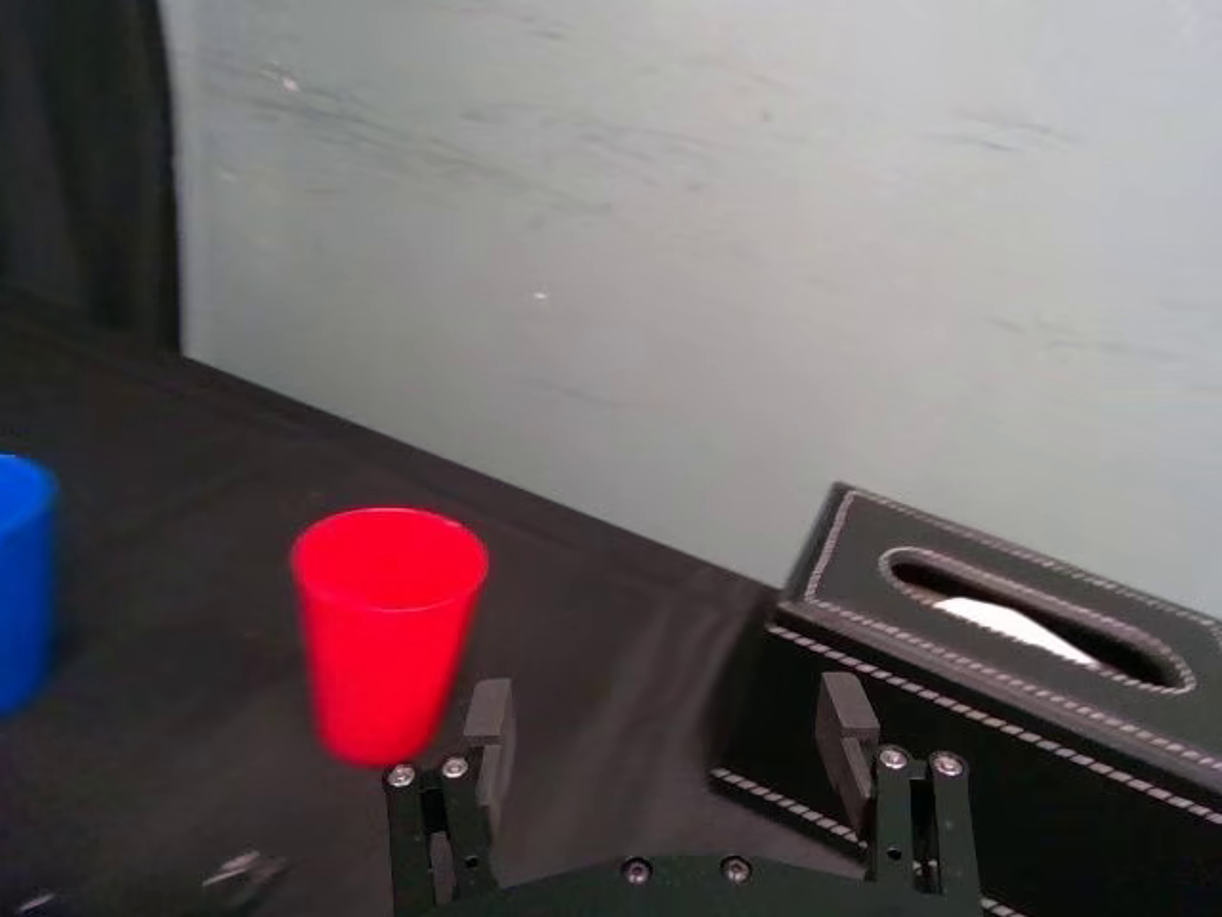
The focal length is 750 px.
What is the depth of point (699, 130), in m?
0.652
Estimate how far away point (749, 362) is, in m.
0.706
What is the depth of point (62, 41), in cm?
73.2
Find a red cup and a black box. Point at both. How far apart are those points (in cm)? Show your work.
Red cup: at (388, 631), depth ~ 24.1 cm
Black box: at (993, 707), depth ~ 24.2 cm
Difference in the image plane ~ 19.7 cm
Depth difference = 24.2 - 24.1 = 0.1 cm
Total distance = sqrt(difference in the image plane**2 + depth difference**2) = sqrt(19.7**2 + 0.1**2) = 19.7 cm
